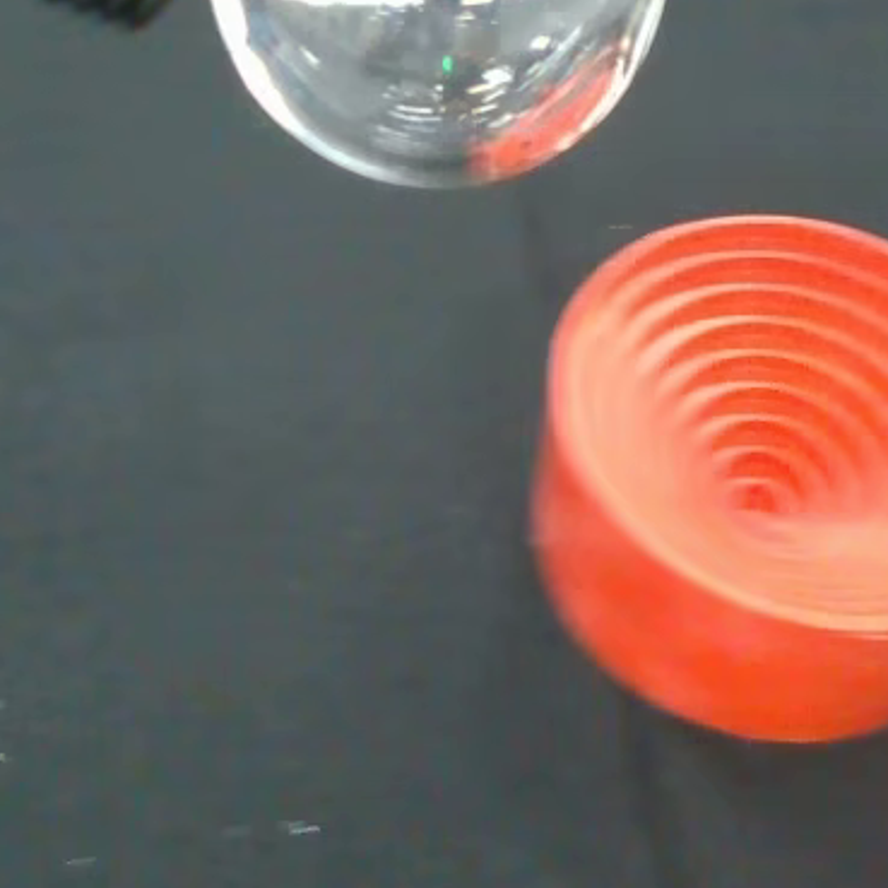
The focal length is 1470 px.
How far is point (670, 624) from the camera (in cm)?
27.6
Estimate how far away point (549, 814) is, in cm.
28.1
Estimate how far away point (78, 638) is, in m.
0.30
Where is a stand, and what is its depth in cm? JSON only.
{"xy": [802, 468], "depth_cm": 31.4}
